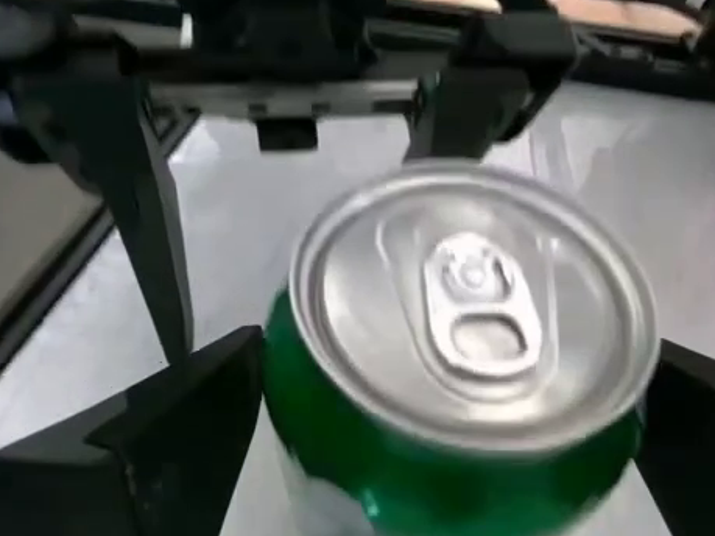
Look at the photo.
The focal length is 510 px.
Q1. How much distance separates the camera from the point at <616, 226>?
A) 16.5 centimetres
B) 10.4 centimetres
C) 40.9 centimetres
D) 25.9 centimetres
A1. D) 25.9 centimetres

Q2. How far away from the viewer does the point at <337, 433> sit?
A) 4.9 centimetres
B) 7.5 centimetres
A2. B) 7.5 centimetres

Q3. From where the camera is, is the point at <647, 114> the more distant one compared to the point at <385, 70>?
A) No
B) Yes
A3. B) Yes

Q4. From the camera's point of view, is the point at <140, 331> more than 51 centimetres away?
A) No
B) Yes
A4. A) No

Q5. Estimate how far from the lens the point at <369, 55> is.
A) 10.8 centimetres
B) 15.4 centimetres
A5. B) 15.4 centimetres

